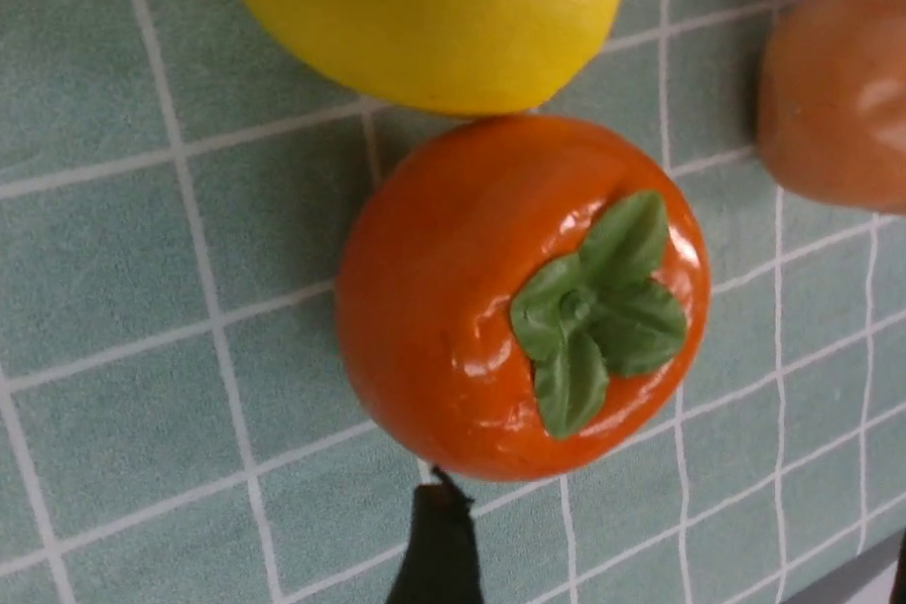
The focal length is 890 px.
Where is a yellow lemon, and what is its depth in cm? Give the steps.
Position in the image: (455, 36)
Edges: (275, 37), (605, 37)
Apparent size = 605 - 275 = 330 px
Actual size: about 6.3 cm
Depth = focal length * actual size / apparent size = 890 * 6.3 / 330 = 17.0 cm
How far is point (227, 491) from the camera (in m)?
0.215
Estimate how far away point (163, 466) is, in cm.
20.6
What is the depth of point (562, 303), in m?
0.185
